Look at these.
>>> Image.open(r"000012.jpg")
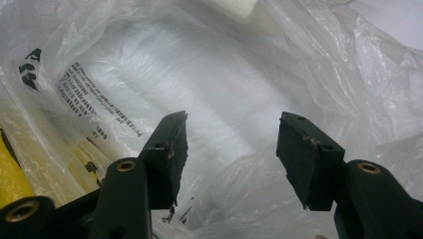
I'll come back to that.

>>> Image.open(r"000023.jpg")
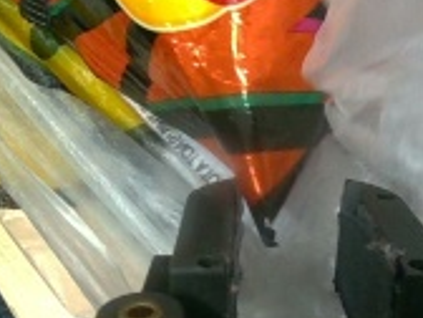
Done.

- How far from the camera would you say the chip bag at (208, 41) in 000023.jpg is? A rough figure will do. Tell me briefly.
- Looks like 10 cm.
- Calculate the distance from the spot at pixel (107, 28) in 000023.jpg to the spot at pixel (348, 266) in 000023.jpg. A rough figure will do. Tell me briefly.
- 7 cm
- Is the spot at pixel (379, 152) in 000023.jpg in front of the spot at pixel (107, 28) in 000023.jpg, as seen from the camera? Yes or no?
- No.
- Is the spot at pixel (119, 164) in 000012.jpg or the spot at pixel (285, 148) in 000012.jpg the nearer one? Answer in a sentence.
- The spot at pixel (119, 164) in 000012.jpg is closest.
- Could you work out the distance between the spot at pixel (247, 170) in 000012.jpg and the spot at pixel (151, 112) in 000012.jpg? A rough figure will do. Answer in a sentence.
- My estimate is 9 cm.
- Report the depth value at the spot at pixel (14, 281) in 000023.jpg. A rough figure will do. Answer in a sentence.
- It's 16 cm away.
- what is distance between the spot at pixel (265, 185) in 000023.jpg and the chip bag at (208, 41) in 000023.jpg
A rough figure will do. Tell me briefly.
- Around 3 cm.
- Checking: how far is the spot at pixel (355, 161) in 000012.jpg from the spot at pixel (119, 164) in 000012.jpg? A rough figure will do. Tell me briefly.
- Roughly 8 cm.
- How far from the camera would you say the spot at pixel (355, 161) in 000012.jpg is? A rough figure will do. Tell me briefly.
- 7 cm.
